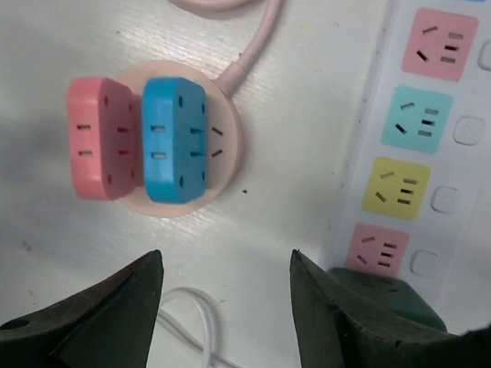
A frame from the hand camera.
[request] Would the pink socket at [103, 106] be close enough for the gripper if its fingertips can move just 19 centimetres? Write 1 for yes and 0 for no.
[reply] 1
[request] Along the image's horizontal axis, which side of the jaws does the white power strip fall on?
[reply] right
